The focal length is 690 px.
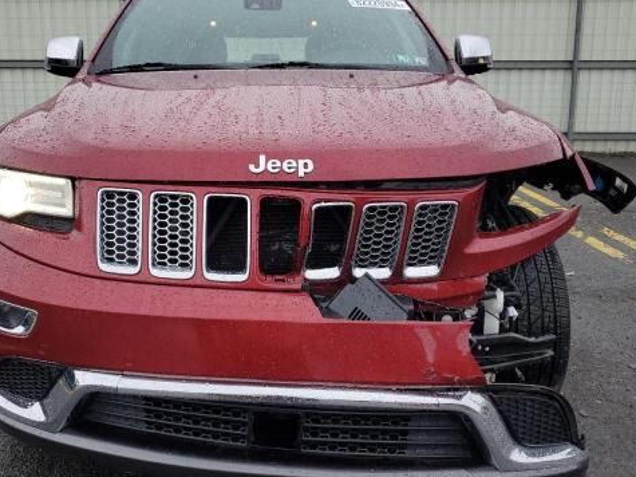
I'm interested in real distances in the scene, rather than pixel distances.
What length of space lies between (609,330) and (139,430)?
8.45ft

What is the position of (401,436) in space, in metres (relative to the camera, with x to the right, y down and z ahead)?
(0.19, 0.45, 1.61)

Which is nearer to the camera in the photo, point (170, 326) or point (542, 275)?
point (170, 326)

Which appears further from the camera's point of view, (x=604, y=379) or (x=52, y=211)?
(x=604, y=379)

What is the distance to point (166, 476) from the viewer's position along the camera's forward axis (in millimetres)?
1582

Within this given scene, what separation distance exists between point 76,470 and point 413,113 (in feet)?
4.98

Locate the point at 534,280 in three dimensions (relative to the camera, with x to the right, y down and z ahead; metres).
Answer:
(0.65, 0.13, 2.13)

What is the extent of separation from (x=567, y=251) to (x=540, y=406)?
3365 mm

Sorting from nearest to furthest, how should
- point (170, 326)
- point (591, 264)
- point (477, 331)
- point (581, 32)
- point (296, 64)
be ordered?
point (170, 326) → point (477, 331) → point (296, 64) → point (591, 264) → point (581, 32)

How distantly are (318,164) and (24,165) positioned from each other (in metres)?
0.78

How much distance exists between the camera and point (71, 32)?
8.54m

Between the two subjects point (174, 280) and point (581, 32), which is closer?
point (174, 280)

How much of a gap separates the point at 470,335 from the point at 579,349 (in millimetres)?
1834

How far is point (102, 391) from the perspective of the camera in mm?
1562

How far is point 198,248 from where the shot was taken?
5.29ft

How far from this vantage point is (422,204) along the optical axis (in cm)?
169

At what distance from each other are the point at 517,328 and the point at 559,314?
168 mm

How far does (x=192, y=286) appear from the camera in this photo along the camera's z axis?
160 centimetres

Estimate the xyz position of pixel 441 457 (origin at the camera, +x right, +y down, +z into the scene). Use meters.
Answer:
(0.28, 0.50, 1.62)

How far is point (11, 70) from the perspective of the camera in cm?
856

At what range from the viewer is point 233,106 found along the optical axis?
1.94 metres

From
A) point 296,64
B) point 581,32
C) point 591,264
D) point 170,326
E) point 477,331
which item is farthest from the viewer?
point 581,32

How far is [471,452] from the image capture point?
1618 mm
